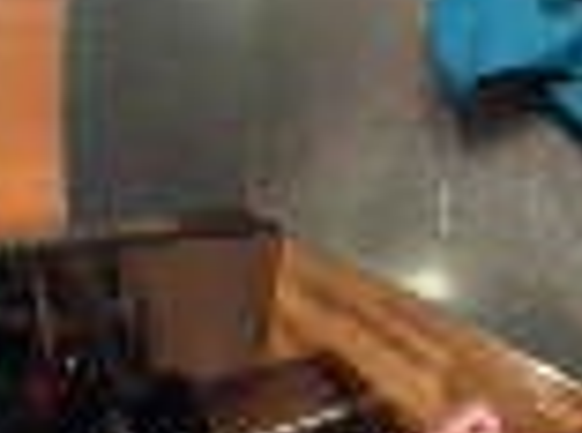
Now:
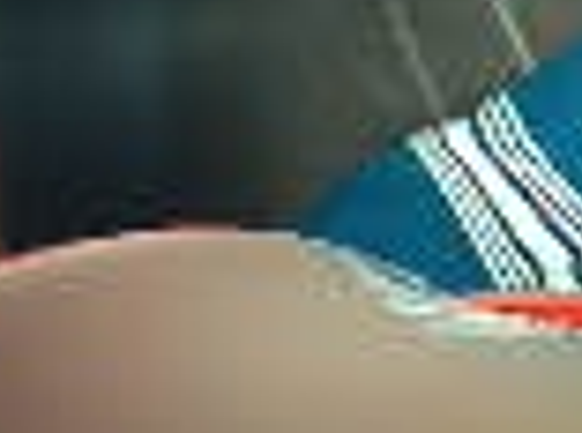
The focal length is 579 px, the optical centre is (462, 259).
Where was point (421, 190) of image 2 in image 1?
out of view
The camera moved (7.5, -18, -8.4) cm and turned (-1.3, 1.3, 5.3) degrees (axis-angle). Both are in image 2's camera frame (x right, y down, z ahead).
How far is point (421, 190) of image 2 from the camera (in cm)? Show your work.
Match in image 1: out of view, so can't triangulate
Estimated depth ~ 33.5 cm
